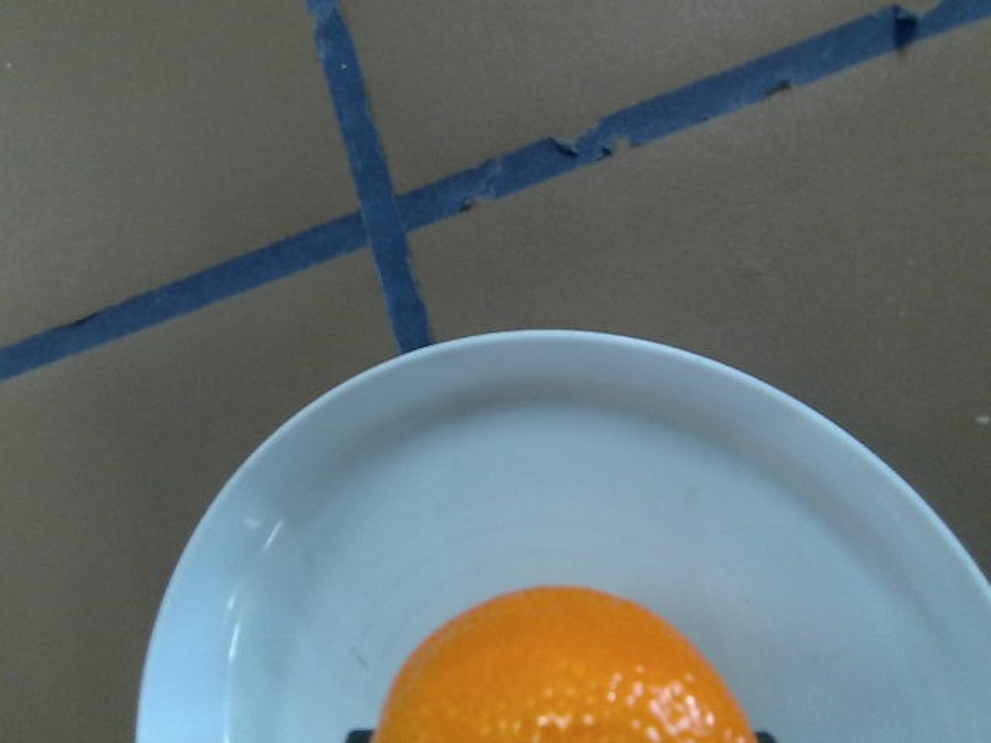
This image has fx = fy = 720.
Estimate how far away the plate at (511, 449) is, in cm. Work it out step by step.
Real size ≈ 15.7 cm
Edges: (192, 537), (951, 537)
Apparent size = 951 − 192 = 759 px
Distance = focal length × real size ÷ apparent size = 720 × 15.7 ÷ 759 = 14.9 cm
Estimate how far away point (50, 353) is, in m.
0.207
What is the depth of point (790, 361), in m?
0.155
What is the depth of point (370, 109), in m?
0.187
